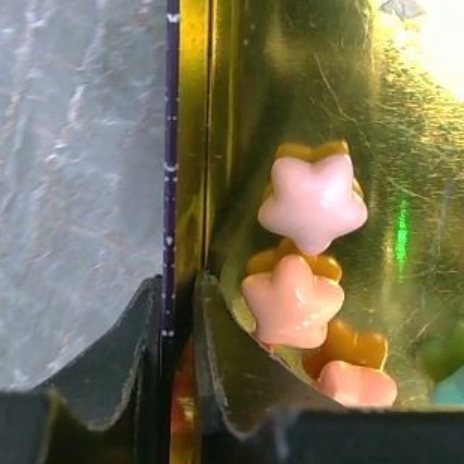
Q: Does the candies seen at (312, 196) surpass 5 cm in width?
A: no
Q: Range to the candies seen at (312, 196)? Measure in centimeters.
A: 14.7 cm
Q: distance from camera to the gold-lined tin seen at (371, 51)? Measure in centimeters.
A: 14.6 cm
